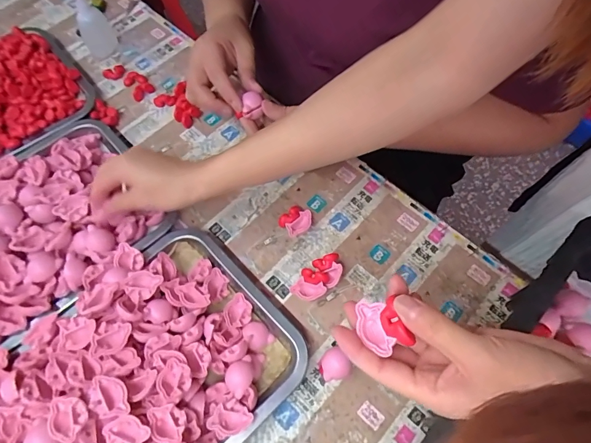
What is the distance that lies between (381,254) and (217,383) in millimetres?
219

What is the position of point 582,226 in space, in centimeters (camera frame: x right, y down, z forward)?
(26.6, 0.5, 35.6)

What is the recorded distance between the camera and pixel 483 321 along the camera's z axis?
402 mm

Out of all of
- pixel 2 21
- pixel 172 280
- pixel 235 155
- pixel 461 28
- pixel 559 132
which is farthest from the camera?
pixel 2 21

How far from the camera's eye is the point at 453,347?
207mm

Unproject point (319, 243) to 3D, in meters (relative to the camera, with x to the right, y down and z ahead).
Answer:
(0.028, 0.026, 0.443)

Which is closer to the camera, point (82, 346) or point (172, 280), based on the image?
point (82, 346)

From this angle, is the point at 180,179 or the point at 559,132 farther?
the point at 559,132

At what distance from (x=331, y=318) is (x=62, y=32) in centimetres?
59.6

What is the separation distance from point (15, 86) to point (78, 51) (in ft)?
0.411

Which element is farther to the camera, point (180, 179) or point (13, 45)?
point (13, 45)

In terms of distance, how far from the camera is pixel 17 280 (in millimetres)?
380

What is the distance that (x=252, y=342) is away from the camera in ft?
1.254

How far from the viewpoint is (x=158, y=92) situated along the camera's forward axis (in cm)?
54.6

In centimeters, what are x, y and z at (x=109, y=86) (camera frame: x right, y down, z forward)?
(-26.8, -19.5, 55.5)

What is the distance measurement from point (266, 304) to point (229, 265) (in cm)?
6.0

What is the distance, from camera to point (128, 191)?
1.180ft

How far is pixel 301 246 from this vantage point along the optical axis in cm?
44.2

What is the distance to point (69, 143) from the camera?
470 millimetres

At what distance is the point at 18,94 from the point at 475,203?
1.281 m

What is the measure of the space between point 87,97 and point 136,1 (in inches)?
8.65

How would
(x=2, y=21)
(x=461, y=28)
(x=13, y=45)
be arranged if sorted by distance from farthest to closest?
1. (x=2, y=21)
2. (x=13, y=45)
3. (x=461, y=28)

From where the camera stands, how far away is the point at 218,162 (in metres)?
0.342
